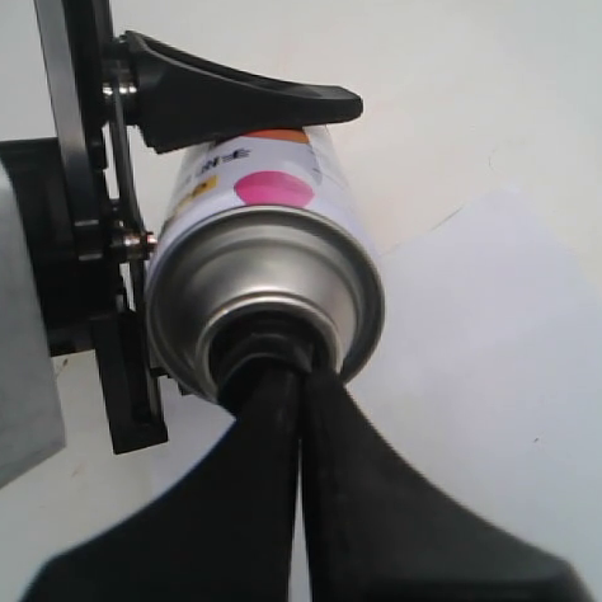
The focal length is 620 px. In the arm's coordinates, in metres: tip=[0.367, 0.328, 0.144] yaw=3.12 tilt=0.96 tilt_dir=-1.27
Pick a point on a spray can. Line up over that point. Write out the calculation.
Spray can: pixel (266, 241)
Where the gripper would land: (451, 551)
Offset right in the picture ~ -0.005 m
Offset up in the picture ~ 0.045 m
Picture right, in the arm's axes = (cos(yaw), sin(yaw)) = (cos(3.12), sin(3.12)) = (-1.000, 0.022)
Picture up, in the arm's axes = (-sin(yaw), cos(yaw)) = (-0.022, -1.000)
Move = offset right * picture right + offset up * picture up = -0.005 * (-1.000, 0.022) + 0.045 * (-0.022, -1.000) = (0.004, -0.045) m
Goal = tip + move = (0.367, 0.328) + (0.004, -0.045) = (0.371, 0.283) m
Length of the move = sqrt(0.004**2 + (-0.045)**2) = 0.045 m
Lined up before the move (within 0.02 m)? 0.045 >= 0.02, so no
